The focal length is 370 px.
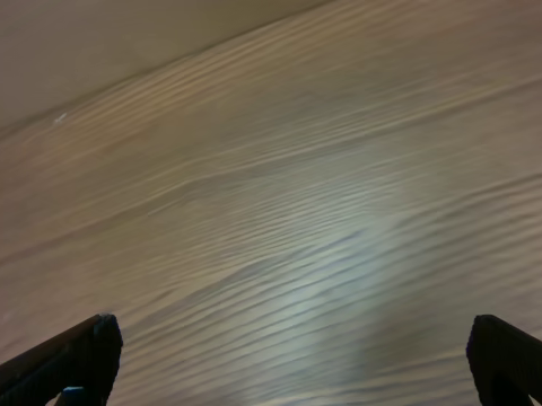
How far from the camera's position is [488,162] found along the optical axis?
323mm

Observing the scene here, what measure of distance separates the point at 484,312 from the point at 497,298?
0.053 feet

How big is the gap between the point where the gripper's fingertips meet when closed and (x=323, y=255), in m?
0.249

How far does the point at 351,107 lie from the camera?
36.7 centimetres

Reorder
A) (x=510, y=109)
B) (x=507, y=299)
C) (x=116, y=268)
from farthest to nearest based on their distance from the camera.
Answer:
(x=116, y=268)
(x=510, y=109)
(x=507, y=299)

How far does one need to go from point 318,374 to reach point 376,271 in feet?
0.340

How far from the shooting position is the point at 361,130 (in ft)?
1.178

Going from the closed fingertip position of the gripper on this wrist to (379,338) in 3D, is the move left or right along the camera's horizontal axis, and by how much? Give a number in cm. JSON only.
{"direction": "right", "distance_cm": 9.0}

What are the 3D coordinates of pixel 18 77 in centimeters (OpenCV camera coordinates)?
(-27.0, -13.5, 40.3)

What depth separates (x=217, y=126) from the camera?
0.399 meters

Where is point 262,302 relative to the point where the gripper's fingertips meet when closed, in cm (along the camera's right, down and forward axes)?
(-1.2, 5.9, 24.8)

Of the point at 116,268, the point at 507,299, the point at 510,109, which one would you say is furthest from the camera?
the point at 116,268

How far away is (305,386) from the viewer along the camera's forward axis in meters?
0.317

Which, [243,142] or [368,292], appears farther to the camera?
[243,142]

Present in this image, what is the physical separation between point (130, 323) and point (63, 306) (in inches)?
3.20

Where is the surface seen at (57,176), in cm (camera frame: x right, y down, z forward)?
(-24.7, -3.1, 43.4)

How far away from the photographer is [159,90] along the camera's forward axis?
42.9 centimetres

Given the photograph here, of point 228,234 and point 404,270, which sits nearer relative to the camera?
point 404,270

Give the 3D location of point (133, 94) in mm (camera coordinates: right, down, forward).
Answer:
(-160, -128, 437)

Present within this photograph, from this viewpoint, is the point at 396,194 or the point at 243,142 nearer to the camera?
the point at 396,194

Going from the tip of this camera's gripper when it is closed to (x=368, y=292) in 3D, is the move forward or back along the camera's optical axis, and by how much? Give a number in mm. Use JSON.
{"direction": "forward", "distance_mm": 228}

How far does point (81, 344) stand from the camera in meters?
0.082

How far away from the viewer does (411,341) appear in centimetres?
30.5

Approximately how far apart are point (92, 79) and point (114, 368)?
0.419 m

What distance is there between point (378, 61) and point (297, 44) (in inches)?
3.59

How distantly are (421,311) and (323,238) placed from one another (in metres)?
0.106

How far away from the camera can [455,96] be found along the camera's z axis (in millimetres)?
344
